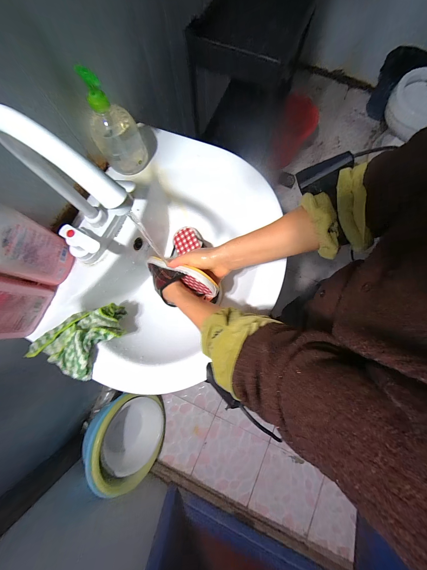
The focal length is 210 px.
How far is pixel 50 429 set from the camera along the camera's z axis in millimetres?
804

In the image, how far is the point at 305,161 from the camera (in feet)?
4.584

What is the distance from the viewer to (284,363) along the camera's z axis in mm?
181

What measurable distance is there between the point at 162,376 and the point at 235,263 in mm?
237

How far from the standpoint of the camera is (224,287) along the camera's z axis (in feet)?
1.648

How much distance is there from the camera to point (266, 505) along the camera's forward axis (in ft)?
3.365

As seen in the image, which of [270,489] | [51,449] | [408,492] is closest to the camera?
[408,492]

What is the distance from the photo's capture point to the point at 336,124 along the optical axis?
145.7 cm

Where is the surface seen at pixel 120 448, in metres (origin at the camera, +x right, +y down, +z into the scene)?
(-0.435, 0.770, 0.988)

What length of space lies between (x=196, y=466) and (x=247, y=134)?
6.193 ft

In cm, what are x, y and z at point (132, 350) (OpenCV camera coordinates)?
(-16.0, 12.9, 41.4)

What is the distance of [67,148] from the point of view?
6.65 inches

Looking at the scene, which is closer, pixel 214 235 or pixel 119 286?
pixel 119 286

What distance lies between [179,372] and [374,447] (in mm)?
317

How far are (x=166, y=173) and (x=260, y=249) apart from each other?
0.985 feet

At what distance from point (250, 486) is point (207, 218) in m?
1.296

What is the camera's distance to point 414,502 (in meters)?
0.083

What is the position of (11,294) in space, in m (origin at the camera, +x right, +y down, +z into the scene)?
(-0.312, 0.015, 0.324)

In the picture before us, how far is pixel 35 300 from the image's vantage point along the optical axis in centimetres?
37.0

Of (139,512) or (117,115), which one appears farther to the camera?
(139,512)

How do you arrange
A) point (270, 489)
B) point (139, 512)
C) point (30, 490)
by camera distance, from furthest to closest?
point (270, 489)
point (139, 512)
point (30, 490)

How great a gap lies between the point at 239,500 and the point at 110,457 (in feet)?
2.128

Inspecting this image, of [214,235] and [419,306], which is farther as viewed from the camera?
[214,235]
